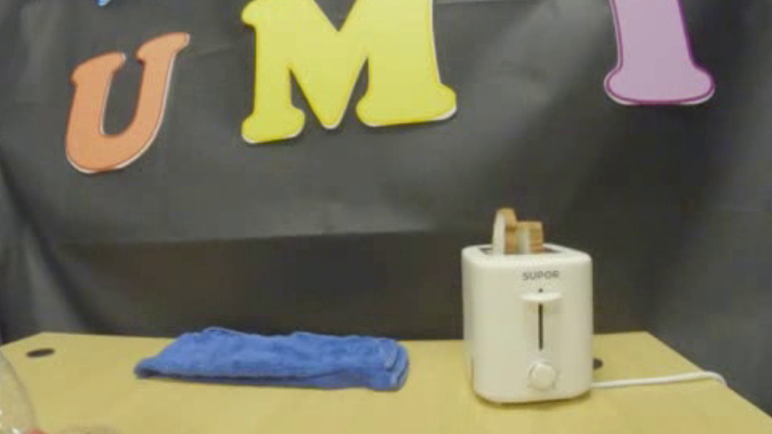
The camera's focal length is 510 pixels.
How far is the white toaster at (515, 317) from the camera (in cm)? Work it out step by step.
Physical size: about 13.0 cm
Edge pixels: (463, 317), (591, 317)
Size in the image = 591 - 463 = 128 px
Distance = focal length * physical size / size in the image = 510 * 13.0 / 128 = 51.8 cm
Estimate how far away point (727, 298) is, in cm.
63.3
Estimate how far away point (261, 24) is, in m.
0.74
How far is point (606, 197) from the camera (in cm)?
66.2
